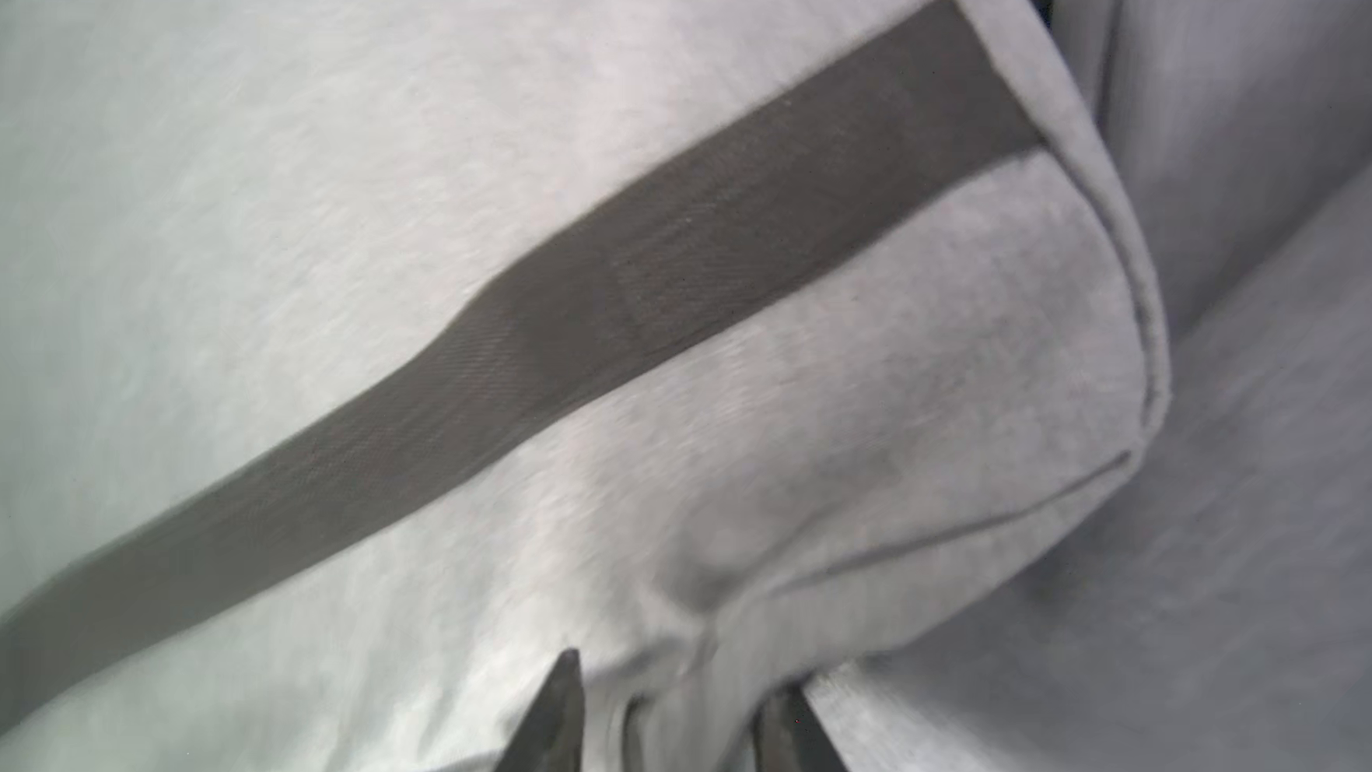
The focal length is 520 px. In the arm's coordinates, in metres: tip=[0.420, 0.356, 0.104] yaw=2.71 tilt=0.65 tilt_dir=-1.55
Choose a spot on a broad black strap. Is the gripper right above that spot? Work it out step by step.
Broad black strap: pixel (743, 217)
Going straight down, the gripper lands at: (674, 657)
Error right in the picture ≈ 0.015 m
Error up in the picture ≈ 0.086 m
Picture right, in the arm's axes = (cos(yaw), sin(yaw)) = (cos(2.71), sin(2.71)) = (-0.908, 0.418)
Picture up, in the arm's axes = (-sin(yaw), cos(yaw)) = (-0.418, -0.908)
Move = error right × picture right + error up × picture up = 0.015 × (-0.908, 0.418) + 0.086 × (-0.418, -0.908) = (-0.050, -0.072) m
Goal = tip + move = (0.420, 0.356) + (-0.050, -0.072) = (0.370, 0.284) m
Distance to move = √((-0.050)² + (-0.072)²) = 0.088 m
Lined up (within 0.02 m)? 0.088 ≥ 0.02, so no
